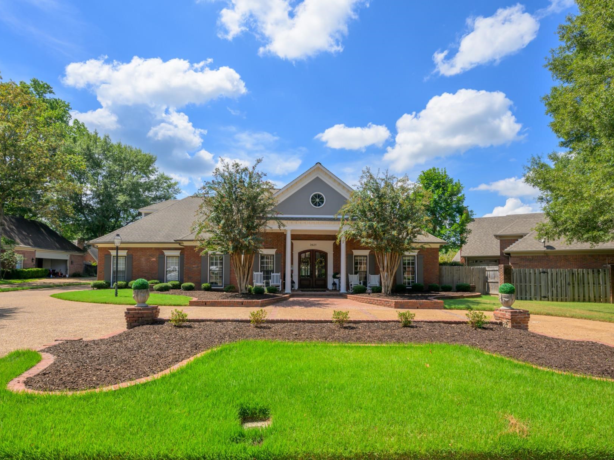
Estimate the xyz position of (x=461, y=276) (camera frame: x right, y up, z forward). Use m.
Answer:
(8.56, -2.58, 20.14)

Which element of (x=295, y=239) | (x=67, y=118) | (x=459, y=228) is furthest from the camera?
(x=67, y=118)

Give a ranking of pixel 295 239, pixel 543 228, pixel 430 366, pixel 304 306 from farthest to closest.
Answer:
1. pixel 295 239
2. pixel 543 228
3. pixel 304 306
4. pixel 430 366

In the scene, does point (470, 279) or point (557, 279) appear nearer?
point (557, 279)

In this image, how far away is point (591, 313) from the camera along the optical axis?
1196 cm

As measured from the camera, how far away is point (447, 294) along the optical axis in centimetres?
1701

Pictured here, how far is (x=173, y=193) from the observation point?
4461cm

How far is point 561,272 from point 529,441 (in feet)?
54.3

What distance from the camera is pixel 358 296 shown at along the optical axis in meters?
15.5

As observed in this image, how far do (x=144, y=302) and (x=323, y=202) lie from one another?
11766 mm

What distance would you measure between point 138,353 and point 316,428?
3866 mm

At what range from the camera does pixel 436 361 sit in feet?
18.7

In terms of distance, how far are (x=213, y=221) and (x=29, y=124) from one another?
2400 cm

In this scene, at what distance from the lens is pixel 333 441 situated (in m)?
3.12

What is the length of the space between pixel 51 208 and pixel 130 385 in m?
30.5

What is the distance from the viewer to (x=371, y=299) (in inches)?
570

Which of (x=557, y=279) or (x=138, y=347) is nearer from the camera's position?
(x=138, y=347)

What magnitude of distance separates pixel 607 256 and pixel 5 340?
24.0 metres

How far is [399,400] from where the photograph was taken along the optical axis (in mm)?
4021

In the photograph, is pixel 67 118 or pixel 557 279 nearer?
pixel 557 279

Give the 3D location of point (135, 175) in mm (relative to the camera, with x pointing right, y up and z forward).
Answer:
(-18828, 5927, 39109)

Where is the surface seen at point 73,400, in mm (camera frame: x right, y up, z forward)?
(-2565, -1874, 3904)

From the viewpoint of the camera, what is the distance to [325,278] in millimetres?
19565
